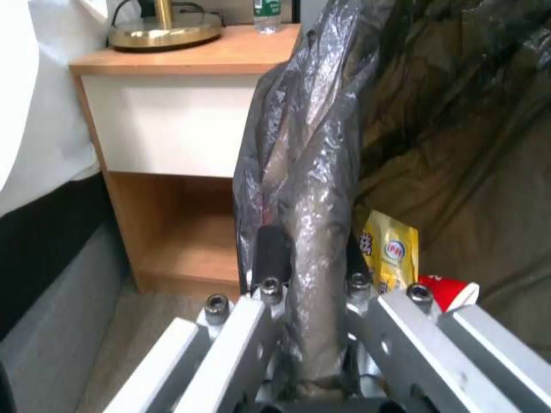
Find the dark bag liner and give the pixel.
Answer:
(310, 144)

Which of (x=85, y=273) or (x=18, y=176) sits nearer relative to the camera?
(x=18, y=176)

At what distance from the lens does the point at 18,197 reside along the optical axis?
0.387 meters

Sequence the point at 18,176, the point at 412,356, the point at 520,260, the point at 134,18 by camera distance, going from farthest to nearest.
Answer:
1. the point at 134,18
2. the point at 18,176
3. the point at 520,260
4. the point at 412,356

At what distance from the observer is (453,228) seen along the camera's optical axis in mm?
244

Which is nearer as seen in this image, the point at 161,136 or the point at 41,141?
the point at 41,141

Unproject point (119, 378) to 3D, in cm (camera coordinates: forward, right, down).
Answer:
(54.9, -30.6, 25.2)

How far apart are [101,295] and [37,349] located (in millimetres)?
141

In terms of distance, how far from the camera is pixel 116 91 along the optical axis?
1.539 feet

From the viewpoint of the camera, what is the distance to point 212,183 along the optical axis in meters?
0.905

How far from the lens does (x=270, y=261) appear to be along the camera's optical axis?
0.362ft

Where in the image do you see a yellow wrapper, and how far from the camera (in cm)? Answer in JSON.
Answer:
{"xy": [390, 258], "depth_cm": 24.9}

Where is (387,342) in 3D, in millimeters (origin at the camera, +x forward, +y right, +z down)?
(84, 34, 30)

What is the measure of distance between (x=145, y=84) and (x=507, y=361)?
0.505 metres

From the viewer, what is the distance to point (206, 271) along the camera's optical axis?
2.225 feet

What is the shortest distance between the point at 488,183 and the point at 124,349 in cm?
65.6

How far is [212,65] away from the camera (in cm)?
41.4

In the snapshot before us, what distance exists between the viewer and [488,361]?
71 mm

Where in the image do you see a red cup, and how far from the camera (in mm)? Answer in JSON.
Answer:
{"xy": [447, 289], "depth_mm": 224}

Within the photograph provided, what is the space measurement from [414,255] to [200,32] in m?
0.456
